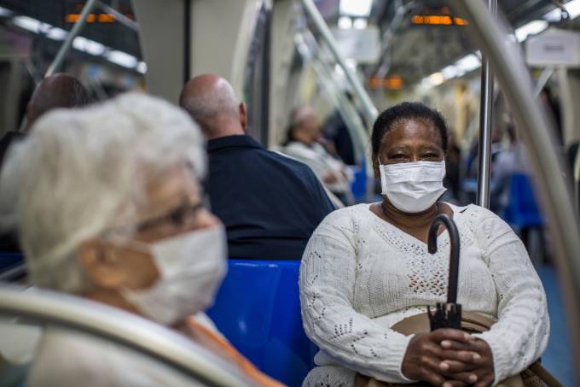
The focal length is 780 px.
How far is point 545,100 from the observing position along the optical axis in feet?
22.4

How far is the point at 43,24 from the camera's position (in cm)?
320

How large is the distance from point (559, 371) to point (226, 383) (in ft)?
11.9

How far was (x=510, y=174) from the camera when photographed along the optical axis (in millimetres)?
8547

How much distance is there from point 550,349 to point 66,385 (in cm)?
421

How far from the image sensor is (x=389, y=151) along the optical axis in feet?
8.05

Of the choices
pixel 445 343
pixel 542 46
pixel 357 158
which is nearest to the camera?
pixel 445 343

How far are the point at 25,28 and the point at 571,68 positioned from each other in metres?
11.4

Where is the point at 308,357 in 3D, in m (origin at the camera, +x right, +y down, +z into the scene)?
(0.06, 0.52, 2.49)

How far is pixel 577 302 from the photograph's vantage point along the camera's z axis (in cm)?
115

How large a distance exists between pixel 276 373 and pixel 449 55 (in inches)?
699

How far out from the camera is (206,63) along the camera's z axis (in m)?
4.77

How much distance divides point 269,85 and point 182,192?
6807 mm

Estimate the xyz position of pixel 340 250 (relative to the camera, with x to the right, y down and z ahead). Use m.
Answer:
(0.15, 0.17, 2.29)

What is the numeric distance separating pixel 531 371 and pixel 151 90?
10.4 feet

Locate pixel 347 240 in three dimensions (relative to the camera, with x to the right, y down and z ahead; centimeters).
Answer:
(17, 14, 232)

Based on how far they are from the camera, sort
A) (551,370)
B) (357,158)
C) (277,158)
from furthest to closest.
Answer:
(357,158)
(551,370)
(277,158)

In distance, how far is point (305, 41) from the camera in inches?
491

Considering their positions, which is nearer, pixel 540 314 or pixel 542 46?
pixel 540 314

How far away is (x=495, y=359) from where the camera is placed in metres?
2.00

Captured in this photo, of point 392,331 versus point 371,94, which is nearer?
point 392,331

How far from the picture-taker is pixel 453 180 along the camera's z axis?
31.9 feet

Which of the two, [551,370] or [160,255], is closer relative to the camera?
[160,255]
